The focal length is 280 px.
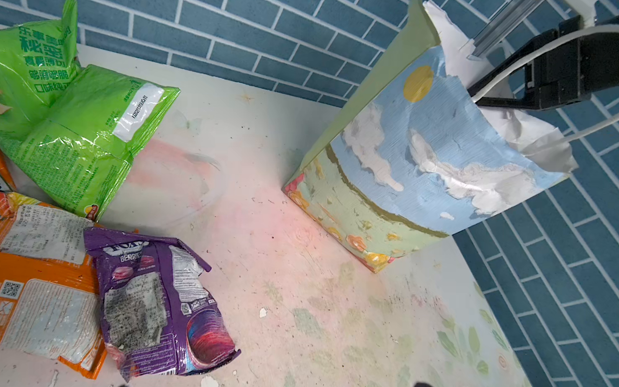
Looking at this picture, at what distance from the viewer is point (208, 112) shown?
1.483ft

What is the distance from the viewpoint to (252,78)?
0.577 metres

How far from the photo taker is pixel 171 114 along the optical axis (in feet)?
1.331

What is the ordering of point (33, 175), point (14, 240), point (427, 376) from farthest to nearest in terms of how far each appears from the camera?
point (427, 376)
point (33, 175)
point (14, 240)

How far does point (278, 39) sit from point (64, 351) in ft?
1.740

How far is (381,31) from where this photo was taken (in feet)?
2.041

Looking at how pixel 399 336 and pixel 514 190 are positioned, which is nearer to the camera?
pixel 514 190

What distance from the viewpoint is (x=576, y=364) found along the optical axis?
0.596m

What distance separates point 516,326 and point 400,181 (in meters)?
0.566

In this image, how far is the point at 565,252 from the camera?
62.4 centimetres

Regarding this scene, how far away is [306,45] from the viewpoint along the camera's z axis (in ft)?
1.890

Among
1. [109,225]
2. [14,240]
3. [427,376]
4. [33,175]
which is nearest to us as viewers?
[14,240]

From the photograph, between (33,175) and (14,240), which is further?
(33,175)

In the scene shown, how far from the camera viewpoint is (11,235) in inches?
7.90

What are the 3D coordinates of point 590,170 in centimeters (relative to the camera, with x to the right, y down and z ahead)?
(51.6, -3.4, 61.0)

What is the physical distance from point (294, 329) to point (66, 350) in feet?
0.787

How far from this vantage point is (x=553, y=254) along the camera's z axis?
2.094 ft

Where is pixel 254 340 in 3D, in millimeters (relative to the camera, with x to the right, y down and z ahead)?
(-66, 163, 311)

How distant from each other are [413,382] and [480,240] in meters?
0.431

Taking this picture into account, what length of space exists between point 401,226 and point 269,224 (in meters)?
0.180

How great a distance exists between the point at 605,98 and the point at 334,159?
550 millimetres

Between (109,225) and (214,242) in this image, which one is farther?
(214,242)

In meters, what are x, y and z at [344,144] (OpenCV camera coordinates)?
(0.040, -0.054, 0.369)
